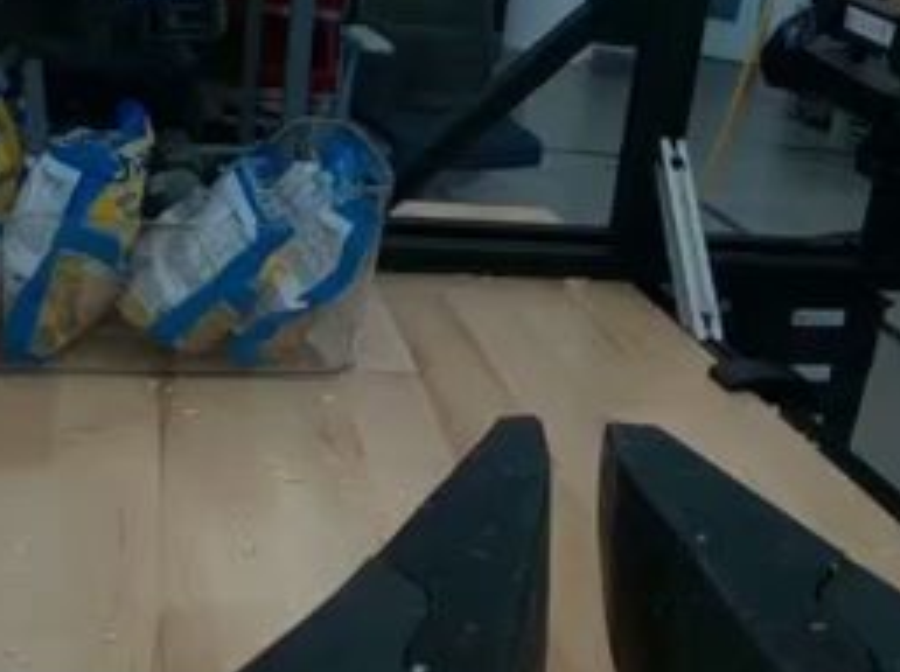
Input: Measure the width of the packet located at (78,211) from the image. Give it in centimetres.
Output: 5.4
